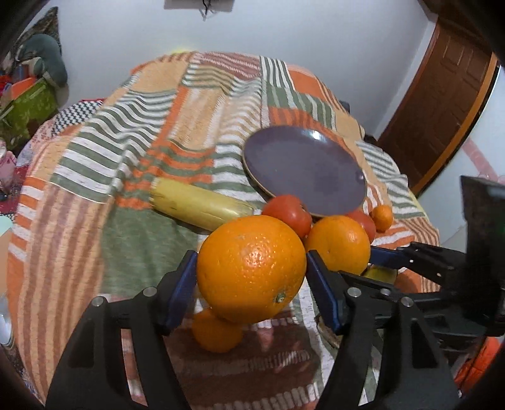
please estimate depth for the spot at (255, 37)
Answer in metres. 0.909 metres.
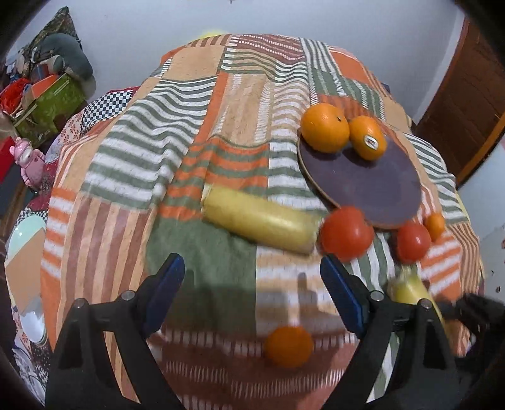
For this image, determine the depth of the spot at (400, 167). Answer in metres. 0.231 metres.
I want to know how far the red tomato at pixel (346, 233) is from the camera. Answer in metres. 0.141 metres.
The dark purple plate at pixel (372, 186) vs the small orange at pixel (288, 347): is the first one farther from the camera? Yes.
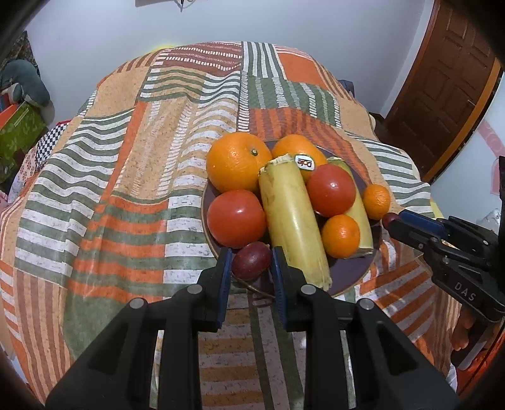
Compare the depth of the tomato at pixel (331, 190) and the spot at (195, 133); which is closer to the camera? The tomato at pixel (331, 190).
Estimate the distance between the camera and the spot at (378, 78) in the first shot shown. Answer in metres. 1.270 metres.
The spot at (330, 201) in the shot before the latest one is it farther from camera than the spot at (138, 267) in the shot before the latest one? Yes.
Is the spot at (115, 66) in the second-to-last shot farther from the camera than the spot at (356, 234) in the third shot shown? Yes.
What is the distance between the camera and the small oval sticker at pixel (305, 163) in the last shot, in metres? 0.171 metres.
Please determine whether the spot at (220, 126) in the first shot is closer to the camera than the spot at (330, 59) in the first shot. Yes.
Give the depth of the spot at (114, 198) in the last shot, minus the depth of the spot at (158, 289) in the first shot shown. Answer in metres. 0.098 metres.
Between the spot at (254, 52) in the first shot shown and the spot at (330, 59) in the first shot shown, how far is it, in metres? 0.613 metres.
